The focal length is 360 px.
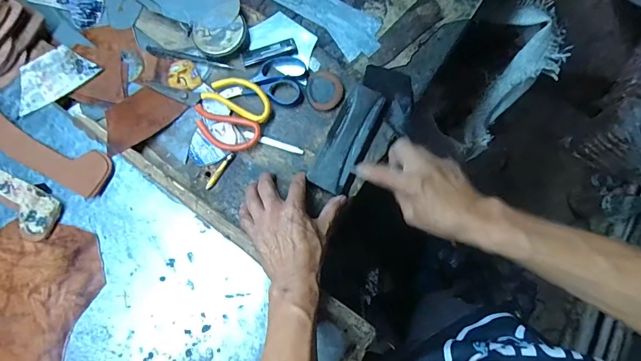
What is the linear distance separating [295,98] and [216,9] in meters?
0.173

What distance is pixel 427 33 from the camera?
0.540m

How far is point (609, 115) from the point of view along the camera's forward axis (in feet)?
3.720

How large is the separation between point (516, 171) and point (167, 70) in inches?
51.32

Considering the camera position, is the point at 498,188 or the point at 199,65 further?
the point at 498,188

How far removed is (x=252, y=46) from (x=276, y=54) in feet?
0.132

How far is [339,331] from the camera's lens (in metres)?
0.418

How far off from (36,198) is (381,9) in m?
0.553

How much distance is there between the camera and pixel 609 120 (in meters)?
1.139

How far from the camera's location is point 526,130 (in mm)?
1410

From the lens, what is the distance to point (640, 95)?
1152 millimetres

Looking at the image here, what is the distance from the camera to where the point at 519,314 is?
125.7 cm

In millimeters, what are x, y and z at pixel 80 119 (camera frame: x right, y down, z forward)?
(-332, -85, 502)

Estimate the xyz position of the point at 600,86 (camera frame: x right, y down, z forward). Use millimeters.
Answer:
(1060, -356, 1375)

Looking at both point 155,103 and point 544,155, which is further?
point 544,155

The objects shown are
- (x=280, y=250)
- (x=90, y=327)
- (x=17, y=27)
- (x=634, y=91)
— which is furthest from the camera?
(x=634, y=91)

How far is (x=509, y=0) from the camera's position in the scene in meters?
0.665

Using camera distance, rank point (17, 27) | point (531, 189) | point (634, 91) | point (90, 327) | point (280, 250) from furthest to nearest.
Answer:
point (531, 189) → point (634, 91) → point (17, 27) → point (90, 327) → point (280, 250)

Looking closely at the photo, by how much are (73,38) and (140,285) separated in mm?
378

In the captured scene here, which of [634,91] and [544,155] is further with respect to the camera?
[544,155]

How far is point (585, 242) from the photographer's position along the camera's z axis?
347mm

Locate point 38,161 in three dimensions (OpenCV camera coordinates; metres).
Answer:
(-0.384, -0.026, 0.495)

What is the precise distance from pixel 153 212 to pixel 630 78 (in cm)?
160.8
